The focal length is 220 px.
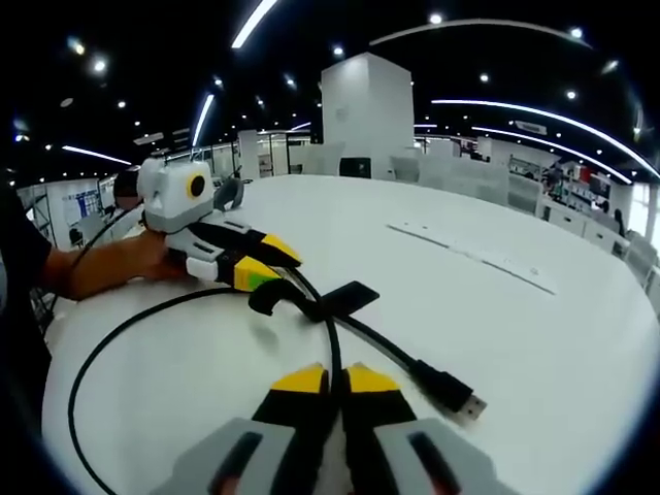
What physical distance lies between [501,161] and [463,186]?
5.629m

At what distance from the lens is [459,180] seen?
79.5 centimetres

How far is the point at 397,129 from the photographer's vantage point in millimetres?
2530

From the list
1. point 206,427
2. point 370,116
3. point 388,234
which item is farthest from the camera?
point 370,116

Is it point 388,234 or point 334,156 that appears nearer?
point 388,234

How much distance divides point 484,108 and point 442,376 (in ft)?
19.667

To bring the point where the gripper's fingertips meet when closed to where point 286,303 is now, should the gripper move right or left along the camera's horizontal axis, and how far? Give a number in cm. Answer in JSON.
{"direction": "left", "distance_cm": 5.1}

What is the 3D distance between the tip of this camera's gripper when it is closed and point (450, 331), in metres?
0.078

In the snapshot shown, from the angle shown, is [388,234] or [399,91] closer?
[388,234]

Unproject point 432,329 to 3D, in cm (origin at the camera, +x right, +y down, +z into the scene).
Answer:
(7.5, 5.0, 14.5)

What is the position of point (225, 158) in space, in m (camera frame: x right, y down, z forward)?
(-2.942, -2.885, 4.976)

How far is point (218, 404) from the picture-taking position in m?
0.093

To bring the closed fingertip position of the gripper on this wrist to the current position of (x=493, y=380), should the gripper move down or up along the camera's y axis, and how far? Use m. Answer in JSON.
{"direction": "down", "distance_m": 0.019}

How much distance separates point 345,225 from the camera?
0.365 m

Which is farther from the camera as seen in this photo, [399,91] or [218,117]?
[218,117]

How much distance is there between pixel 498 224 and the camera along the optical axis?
1.265 feet

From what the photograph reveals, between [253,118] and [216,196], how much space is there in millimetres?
5598

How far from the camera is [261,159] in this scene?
5600mm

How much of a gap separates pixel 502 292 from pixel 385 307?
0.439ft

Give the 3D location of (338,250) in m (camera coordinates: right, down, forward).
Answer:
(0.008, -0.016, 0.276)

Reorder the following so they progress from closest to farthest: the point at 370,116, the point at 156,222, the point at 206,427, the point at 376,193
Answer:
the point at 206,427, the point at 156,222, the point at 376,193, the point at 370,116

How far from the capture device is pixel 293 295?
0.149 meters

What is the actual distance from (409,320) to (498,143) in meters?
6.592

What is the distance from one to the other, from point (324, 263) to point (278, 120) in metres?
6.344

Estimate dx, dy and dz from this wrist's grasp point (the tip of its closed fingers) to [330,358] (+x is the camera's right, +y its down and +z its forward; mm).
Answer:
(-12, 5, 1)

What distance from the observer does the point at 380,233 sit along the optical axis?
32.7 centimetres

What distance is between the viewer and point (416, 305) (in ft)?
0.562
